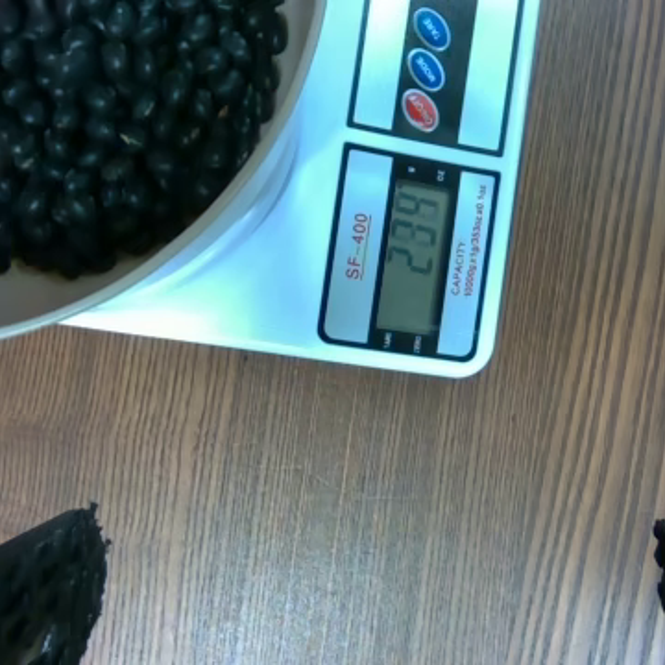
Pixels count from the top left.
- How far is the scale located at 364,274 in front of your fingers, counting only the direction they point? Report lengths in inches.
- About 4.7 in.
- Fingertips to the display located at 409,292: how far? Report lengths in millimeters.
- About 119 mm.
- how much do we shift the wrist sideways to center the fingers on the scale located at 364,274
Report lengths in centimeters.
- Left 1.1 cm.
